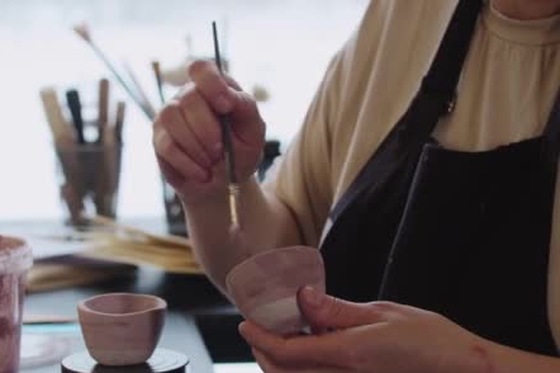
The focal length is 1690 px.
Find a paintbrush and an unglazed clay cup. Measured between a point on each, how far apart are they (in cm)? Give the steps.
Paintbrush: at (228, 146), depth ~ 140.7 cm
Unglazed clay cup: at (275, 287), depth ~ 119.0 cm
Offset in the image plane ~ 11.1 cm
Depth offset = 140.7 - 119.0 = 21.7 cm
Distance = sqrt(offset in the image plane**2 + depth offset**2) = sqrt(11.1**2 + 21.7**2) = 24.4 cm
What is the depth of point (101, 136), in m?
2.027
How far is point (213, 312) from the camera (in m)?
1.648
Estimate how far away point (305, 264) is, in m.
1.193
